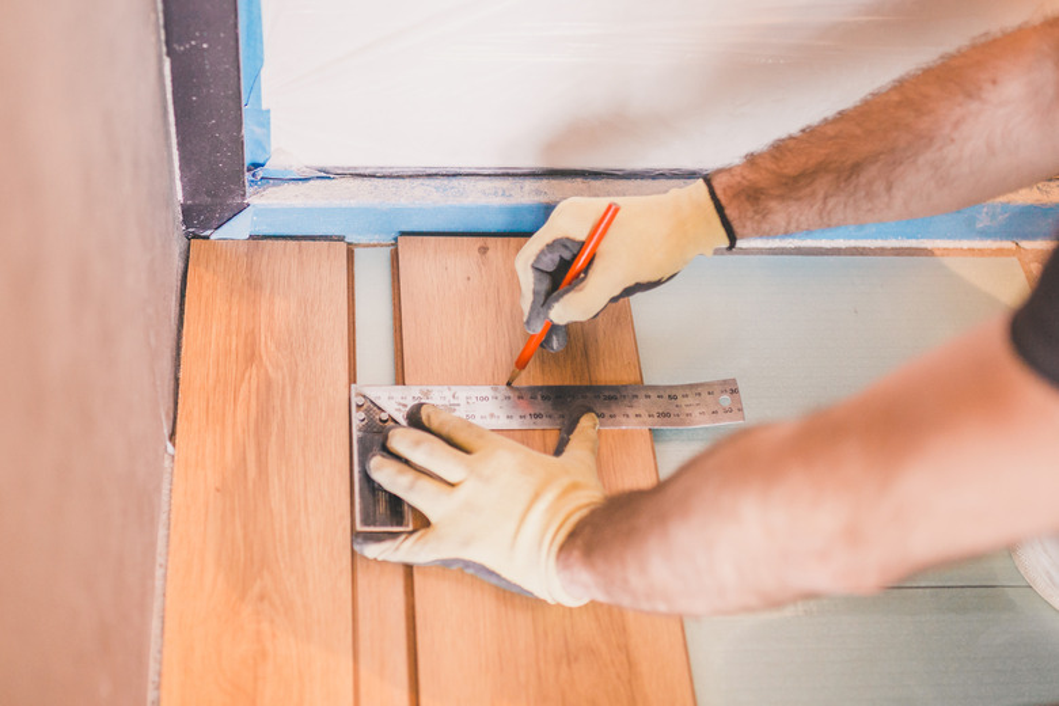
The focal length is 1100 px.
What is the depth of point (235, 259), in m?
0.901
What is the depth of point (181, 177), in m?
0.850
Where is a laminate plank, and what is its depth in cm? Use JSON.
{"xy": [259, 481], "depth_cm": 80.1}
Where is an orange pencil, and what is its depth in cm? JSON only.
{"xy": [566, 283], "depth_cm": 83.7}
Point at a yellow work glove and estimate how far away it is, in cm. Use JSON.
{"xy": [488, 500], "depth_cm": 76.8}
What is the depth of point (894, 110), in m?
0.849
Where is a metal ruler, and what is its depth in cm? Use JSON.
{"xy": [522, 417], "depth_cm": 86.6}
